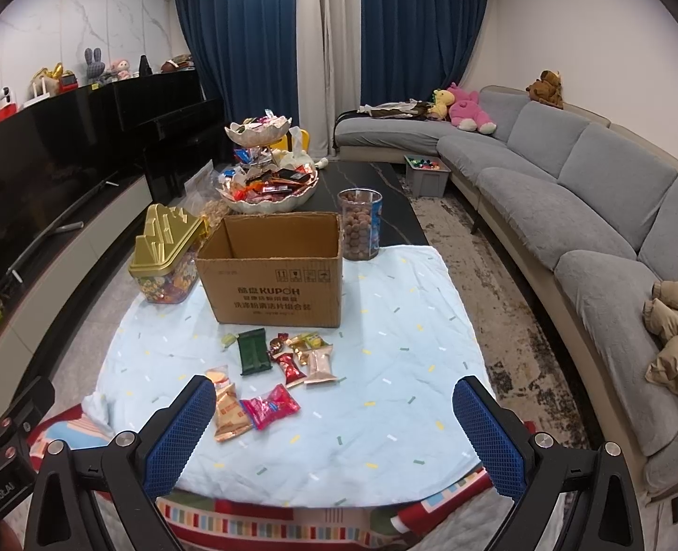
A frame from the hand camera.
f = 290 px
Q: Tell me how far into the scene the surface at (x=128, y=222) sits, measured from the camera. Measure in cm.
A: The depth is 139.0 cm.
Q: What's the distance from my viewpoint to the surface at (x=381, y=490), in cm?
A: The camera is 28.6 cm from the surface at (x=381, y=490).
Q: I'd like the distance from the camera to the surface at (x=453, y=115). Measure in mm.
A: Estimated at 2098 mm.
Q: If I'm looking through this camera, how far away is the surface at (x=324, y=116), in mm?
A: About 2411 mm.
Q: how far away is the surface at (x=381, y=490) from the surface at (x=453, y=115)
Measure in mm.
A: Somewhere around 2628 mm.
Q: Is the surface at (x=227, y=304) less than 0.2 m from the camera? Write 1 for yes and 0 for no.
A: 0
